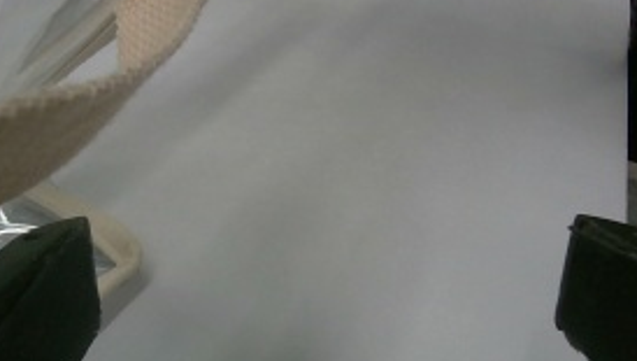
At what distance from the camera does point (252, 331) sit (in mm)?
158

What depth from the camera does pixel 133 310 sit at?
0.510ft

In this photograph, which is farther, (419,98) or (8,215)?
(419,98)

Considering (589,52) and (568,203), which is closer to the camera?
(568,203)

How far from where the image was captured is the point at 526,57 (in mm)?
369

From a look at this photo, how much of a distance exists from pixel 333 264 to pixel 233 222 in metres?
0.042

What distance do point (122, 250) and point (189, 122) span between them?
9.0cm

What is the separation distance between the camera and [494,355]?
0.559 feet

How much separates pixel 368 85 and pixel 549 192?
0.113 m

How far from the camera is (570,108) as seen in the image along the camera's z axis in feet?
1.049

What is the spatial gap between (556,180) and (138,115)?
8.12 inches

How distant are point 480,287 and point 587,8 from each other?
1.267ft

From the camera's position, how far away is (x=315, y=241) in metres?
0.195

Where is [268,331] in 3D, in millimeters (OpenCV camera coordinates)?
(-16, 49, 160)

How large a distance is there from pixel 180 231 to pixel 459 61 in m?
0.234

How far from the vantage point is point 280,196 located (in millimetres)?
212

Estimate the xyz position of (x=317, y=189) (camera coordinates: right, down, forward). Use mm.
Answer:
(-1, 4, 219)

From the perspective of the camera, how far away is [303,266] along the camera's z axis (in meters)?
0.184

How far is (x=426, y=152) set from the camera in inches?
10.10

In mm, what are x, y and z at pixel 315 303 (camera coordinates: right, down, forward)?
(-1, 42, 172)

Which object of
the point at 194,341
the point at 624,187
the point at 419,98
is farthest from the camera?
the point at 419,98

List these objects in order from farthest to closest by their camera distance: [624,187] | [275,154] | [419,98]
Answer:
[419,98] → [624,187] → [275,154]

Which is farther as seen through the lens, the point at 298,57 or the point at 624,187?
the point at 298,57
